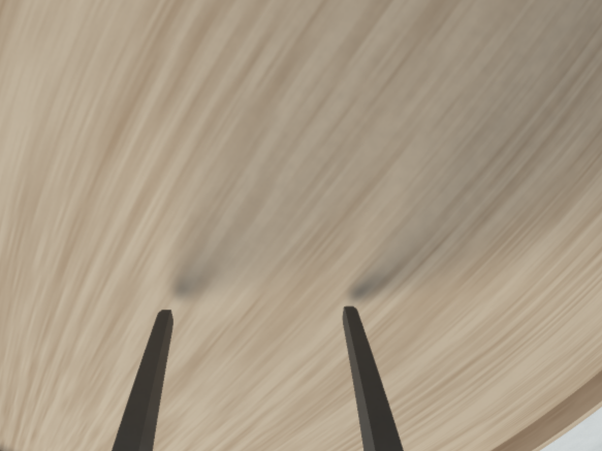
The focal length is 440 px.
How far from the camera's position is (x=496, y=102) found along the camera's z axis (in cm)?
7.9

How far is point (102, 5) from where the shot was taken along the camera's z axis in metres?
0.07

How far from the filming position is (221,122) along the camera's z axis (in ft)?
0.26

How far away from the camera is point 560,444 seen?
16.8 centimetres

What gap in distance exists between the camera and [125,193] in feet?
0.28

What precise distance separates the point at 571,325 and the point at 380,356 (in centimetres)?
6.1

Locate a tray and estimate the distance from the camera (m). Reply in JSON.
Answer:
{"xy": [282, 215], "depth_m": 0.091}

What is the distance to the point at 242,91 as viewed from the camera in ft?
0.25

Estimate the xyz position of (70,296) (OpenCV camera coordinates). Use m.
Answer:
(-0.058, 0.018, 0.101)

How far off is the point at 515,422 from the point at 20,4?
19.4 centimetres

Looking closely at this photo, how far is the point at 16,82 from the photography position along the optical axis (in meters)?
0.07

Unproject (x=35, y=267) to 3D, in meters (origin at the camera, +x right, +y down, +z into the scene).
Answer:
(-0.065, 0.010, 0.095)

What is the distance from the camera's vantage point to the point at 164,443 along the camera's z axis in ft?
0.46
